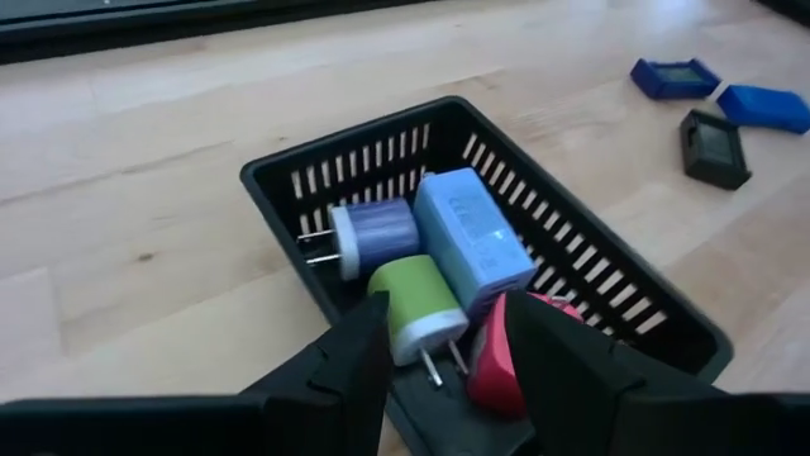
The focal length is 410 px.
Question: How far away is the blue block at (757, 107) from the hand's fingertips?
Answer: 14.1 inches

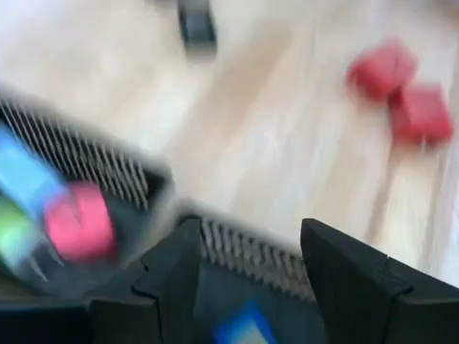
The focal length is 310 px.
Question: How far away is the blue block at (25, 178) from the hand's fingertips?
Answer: 6.2 inches

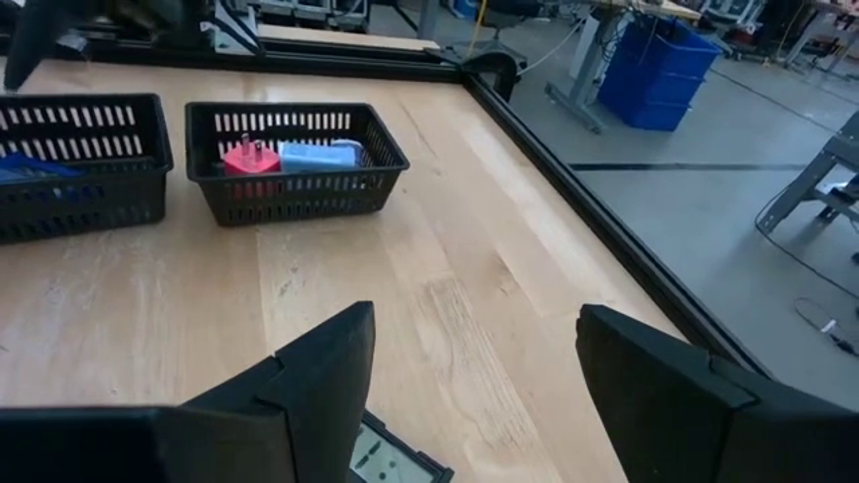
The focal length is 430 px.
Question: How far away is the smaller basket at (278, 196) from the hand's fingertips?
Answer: 9.5 inches

